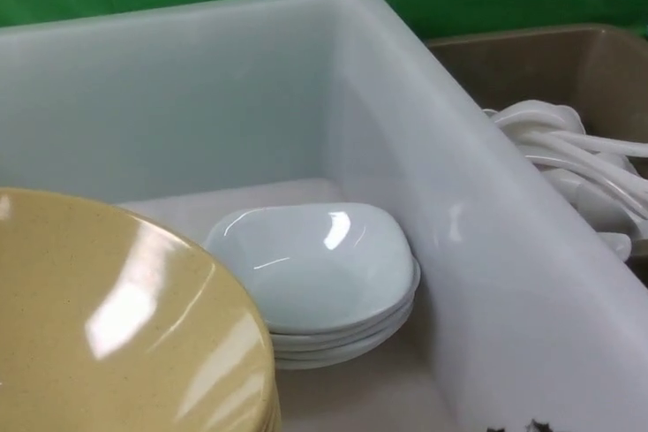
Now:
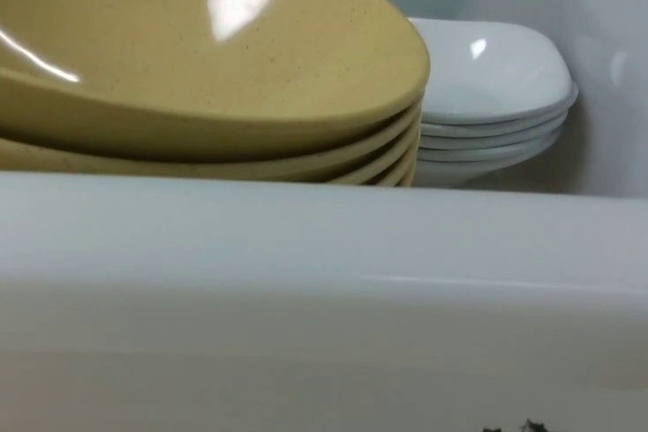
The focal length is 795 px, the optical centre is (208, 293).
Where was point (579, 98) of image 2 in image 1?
[421, 277]
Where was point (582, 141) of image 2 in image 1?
[431, 312]
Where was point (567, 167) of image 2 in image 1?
[424, 338]
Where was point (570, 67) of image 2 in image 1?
[409, 239]
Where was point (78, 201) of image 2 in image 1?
out of view
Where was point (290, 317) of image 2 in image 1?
out of view
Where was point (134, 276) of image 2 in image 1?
out of view
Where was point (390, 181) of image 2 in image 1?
out of view
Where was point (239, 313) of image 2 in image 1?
out of view
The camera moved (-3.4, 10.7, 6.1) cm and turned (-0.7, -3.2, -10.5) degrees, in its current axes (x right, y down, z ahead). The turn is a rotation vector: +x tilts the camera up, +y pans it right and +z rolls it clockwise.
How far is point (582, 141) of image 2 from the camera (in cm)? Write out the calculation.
In image 1: (431, 312)
Lens distortion: small
Without the rotation = (431, 312) rotated by (0.7, 3.2, 10.5) degrees = (473, 348)
Disparity in y = 348 - 141 = 207 px
Pixels from centre = 348 - 293 = 55 px
Depth = (focal length × move down - pixels from centre × move ahead) / disparity = (795 × 10.7 - 55 × 6.1) / 207 = (8506.5 - 335.5) / 207 = 8171 / 207 = 39.5 cm
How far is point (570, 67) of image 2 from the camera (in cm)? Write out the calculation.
In image 1: (409, 239)
Lens distortion: small
Without the rotation = (409, 239) rotated by (0.7, 3.2, 10.5) degrees = (464, 271)
Disparity in y = 271 - 67 = 204 px
Pixels from centre = 271 - 293 = -22 px
Depth = (focal length × move down - pixels from centre × move ahead) / disparity = (795 × 10.7 - (-22) × 6.1) / 204 = (8506.5 - (-134.2)) / 204 = 8640.7 / 204 = 42.4 cm
